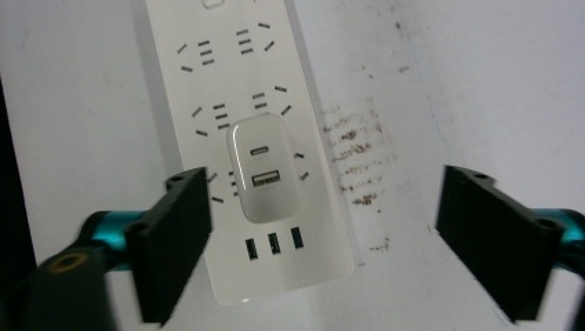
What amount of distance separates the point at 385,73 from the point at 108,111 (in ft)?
0.658

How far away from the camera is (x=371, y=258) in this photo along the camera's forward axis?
0.202 m

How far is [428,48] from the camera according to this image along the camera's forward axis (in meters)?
0.208

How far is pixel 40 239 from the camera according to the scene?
214 mm

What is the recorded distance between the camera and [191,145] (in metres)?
0.182

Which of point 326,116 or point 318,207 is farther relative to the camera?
point 326,116

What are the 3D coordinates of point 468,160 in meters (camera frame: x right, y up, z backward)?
(0.120, 0.004, -0.202)

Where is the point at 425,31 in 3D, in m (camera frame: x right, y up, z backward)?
(0.094, 0.095, -0.208)

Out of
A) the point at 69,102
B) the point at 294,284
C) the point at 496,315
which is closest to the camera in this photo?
the point at 294,284

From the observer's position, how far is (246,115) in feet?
0.595

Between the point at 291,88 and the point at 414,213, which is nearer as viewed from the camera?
the point at 291,88

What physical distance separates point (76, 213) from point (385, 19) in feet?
0.853

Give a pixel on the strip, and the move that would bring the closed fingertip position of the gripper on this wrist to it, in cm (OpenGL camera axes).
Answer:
(275, 276), offset (-1.8, -5.6, -6.0)

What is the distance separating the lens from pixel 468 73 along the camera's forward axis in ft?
0.673

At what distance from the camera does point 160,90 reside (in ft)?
0.707

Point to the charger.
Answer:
[264, 168]

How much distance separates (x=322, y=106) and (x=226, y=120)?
6.8cm

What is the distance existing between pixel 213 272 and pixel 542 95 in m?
0.244

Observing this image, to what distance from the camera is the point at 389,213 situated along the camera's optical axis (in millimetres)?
203
